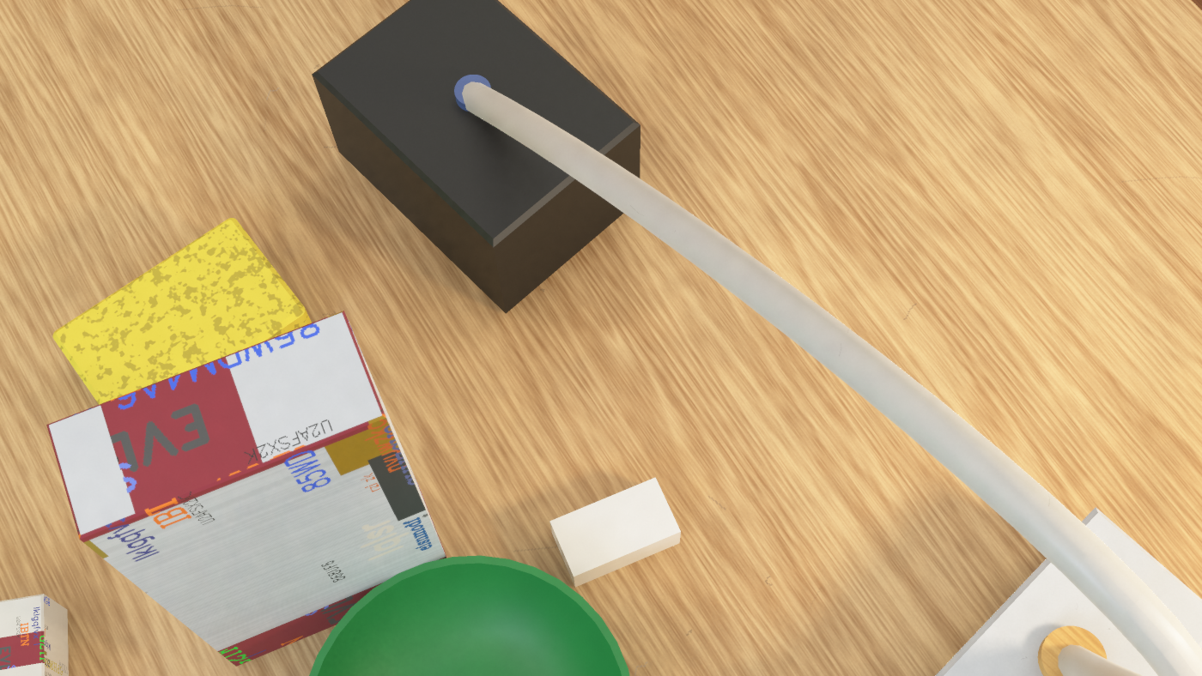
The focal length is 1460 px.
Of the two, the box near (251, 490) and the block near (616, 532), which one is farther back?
the block
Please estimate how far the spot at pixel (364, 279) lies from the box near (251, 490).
~22.5 cm
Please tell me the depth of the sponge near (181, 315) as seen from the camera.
~60.5 cm
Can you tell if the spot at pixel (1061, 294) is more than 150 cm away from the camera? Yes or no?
no
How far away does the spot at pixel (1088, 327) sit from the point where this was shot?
~62.9 cm
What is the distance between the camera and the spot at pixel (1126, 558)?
~53.6 cm
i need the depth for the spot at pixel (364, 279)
~64.5 cm
